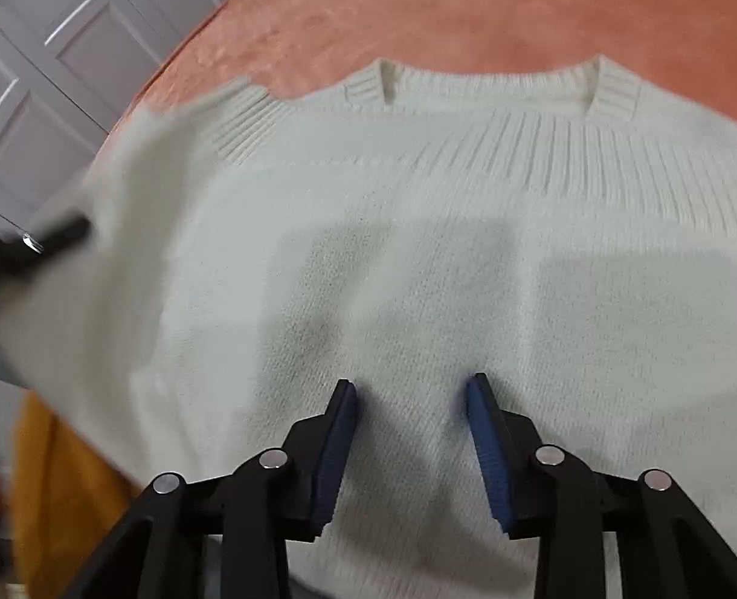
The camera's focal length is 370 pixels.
Estimate the true distance between the bed cover near x=532, y=0 and pixel x=368, y=0.

About 0.187 m.

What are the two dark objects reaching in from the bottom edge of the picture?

They are the black jaws of a gripper.

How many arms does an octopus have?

Eight arms

I need to know if pixel x=728, y=286 is closer than 0.05 m to the camera. (yes/no)

No.

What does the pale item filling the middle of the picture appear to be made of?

Knitted fabric

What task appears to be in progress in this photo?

Handling a garment

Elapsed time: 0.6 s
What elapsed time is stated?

0.6 s

